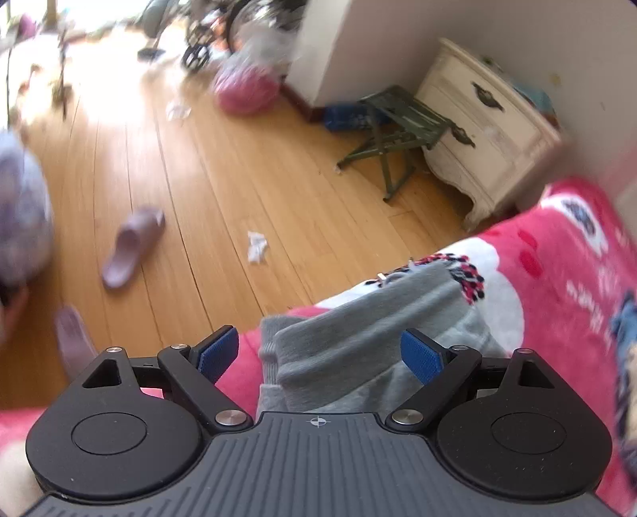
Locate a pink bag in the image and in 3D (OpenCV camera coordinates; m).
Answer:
(245, 88), at (-0.272, -0.635, 0.939)

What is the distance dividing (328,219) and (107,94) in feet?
3.768

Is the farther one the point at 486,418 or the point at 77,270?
the point at 77,270

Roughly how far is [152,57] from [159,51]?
0.046m

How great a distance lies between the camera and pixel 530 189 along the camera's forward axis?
0.970 meters

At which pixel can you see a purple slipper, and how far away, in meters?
(131, 247), 0.627 meters

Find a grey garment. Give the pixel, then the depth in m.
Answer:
[358, 330], 0.162 m

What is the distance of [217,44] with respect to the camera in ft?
3.487

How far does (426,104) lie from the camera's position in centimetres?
97.3

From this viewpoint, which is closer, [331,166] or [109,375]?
[109,375]

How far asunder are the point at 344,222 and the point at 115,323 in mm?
685

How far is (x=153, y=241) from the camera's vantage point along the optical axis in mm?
686

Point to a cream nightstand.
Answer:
[490, 131]

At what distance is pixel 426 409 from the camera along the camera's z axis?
64 millimetres

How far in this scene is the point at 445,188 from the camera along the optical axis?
3.690 feet

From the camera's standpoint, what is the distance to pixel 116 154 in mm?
790

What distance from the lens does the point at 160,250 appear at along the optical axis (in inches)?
26.99

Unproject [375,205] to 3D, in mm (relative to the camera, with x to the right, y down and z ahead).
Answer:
(180, -188, 965)

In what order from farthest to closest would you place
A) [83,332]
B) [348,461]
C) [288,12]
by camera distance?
[288,12] → [83,332] → [348,461]

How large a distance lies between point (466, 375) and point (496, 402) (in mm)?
15

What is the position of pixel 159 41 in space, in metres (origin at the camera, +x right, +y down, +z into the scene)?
(-0.799, -1.094, 1.026)

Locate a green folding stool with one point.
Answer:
(402, 127)
